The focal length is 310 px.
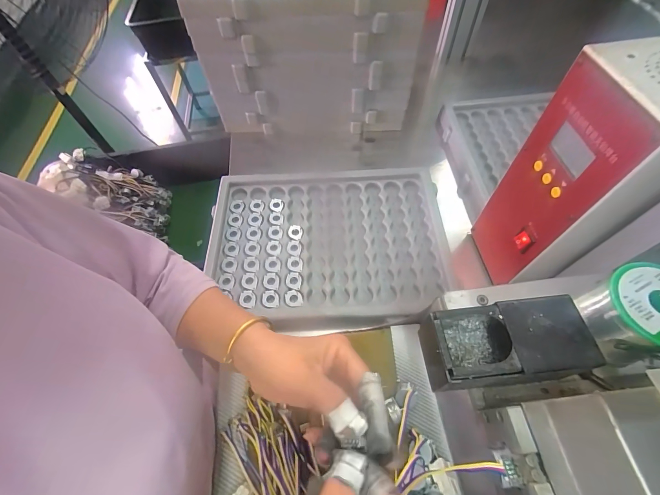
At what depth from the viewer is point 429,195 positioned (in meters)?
0.56

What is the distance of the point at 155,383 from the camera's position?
216 millimetres

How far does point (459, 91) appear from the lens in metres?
0.73

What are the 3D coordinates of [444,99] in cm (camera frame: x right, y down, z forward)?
(27.4, -35.4, 73.0)

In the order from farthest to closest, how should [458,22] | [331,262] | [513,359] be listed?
[458,22] → [331,262] → [513,359]

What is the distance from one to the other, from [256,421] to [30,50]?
1328 mm

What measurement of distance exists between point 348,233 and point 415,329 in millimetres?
207

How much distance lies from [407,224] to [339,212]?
123 millimetres

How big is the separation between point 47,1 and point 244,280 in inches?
36.38

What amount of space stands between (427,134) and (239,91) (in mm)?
414

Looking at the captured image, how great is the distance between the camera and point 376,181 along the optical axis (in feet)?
1.91

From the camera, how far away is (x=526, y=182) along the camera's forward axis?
379 mm

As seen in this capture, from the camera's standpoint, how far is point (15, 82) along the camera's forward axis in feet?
3.29

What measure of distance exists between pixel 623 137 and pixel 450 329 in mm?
216

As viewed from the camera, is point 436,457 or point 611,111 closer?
point 611,111

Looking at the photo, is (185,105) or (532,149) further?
(185,105)

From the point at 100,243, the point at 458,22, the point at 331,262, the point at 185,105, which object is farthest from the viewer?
the point at 185,105

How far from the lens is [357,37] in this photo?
0.52 meters

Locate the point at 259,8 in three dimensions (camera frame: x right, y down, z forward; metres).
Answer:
(-0.111, -0.376, 0.480)

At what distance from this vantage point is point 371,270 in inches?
19.11

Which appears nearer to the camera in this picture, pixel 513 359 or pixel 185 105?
pixel 513 359

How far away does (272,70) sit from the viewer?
0.56 meters

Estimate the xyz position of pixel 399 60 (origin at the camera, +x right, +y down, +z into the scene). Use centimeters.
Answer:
(12.4, -33.2, 54.2)
